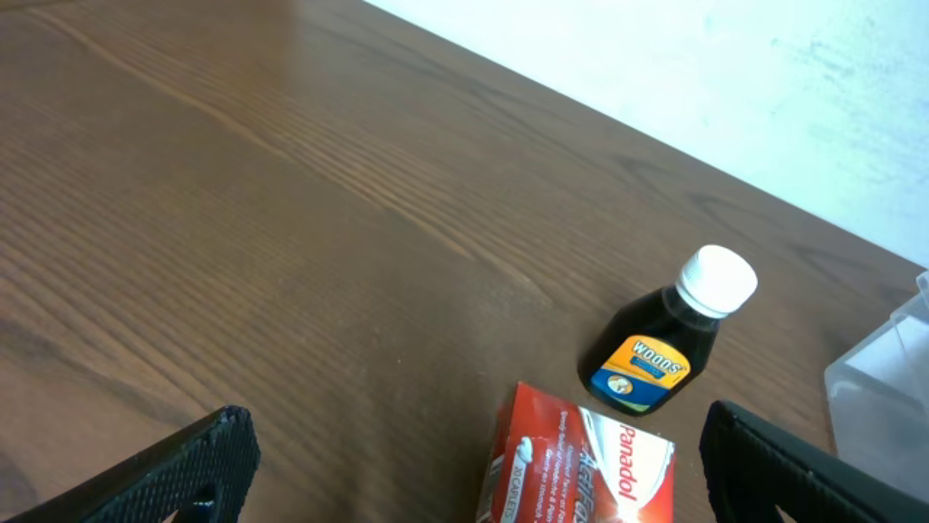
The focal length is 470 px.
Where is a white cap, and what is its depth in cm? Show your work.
Position in the image: (717, 282)
Edges: (692, 257), (740, 305)
Span in the image = sqrt((740 - 692)^2 + (305 - 257)^2) = 68 px
Physical span: about 3.1 cm
Depth = focal length * physical span / span in the image = 470 * 3.1 / 68 = 21.4 cm
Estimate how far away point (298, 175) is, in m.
0.354
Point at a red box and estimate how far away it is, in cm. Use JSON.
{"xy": [578, 469], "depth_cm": 21.3}
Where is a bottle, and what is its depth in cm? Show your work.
Position in the image: (646, 356)
Edges: (643, 297), (703, 368)
Span in the image = sqrt((703 - 643)^2 + (368 - 297)^2) = 93 px
Physical span: about 4.8 cm
Depth = focal length * physical span / span in the image = 470 * 4.8 / 93 = 24.3 cm
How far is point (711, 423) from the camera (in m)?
0.093
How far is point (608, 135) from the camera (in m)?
0.549
